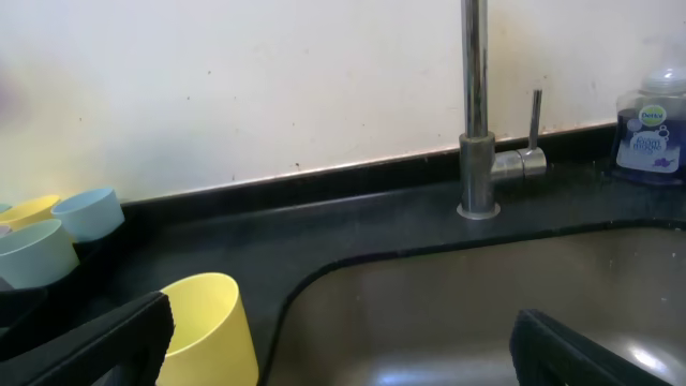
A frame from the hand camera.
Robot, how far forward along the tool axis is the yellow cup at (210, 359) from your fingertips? 0.071 m in the pointing direction.
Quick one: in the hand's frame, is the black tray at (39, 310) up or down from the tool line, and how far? The gripper's vertical error to the black tray at (39, 310), expressed in its own frame, is 0.193 m down.
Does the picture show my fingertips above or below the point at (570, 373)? In the picture, the fingertips are above the point at (570, 373).
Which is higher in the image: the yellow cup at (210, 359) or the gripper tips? The gripper tips are higher in the image.
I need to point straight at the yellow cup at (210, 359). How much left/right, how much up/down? The move is 0.082 m left and 0.114 m down.
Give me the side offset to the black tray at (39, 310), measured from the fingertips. Should be 0.311 m left.
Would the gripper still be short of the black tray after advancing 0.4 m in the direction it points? No.
